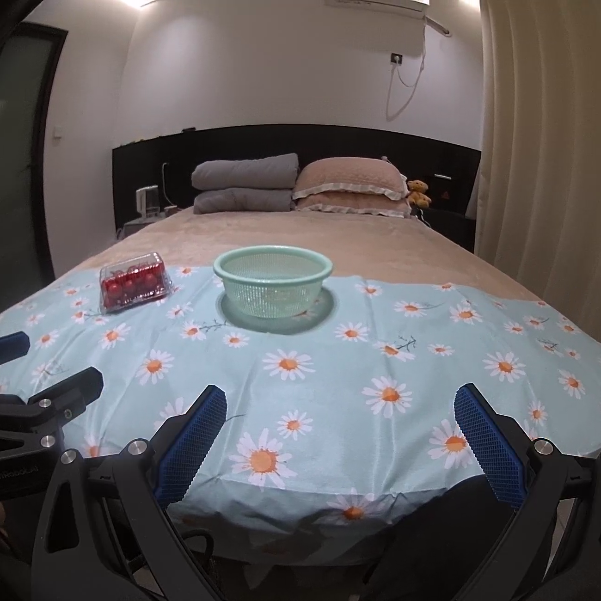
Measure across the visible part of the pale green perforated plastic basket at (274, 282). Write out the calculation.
Real size ≈ 15.6 cm
Opposite edges: (223, 282), (322, 282)
Size in pixels = 322 − 223 = 99 px
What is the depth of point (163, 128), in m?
1.62
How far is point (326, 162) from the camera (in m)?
1.61
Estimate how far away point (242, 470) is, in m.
0.23
